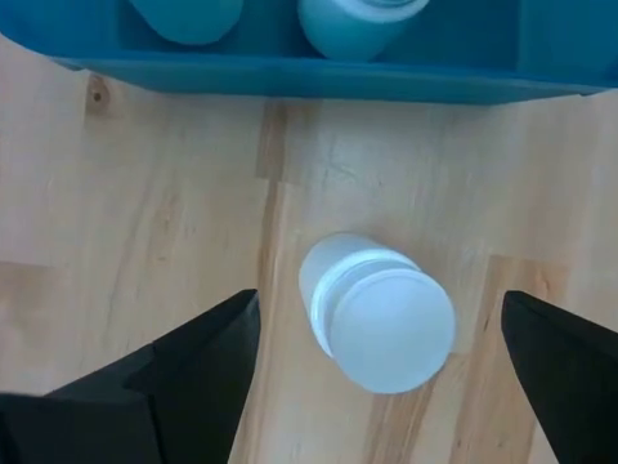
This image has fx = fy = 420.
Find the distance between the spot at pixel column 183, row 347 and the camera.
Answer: about 7.4cm
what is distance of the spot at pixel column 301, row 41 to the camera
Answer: about 18.6cm
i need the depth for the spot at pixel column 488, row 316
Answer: about 20.6cm
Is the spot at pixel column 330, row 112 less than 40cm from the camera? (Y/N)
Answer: Y
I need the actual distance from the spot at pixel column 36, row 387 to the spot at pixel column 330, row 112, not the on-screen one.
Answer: about 17.3cm
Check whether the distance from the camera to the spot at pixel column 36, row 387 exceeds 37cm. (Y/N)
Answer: N
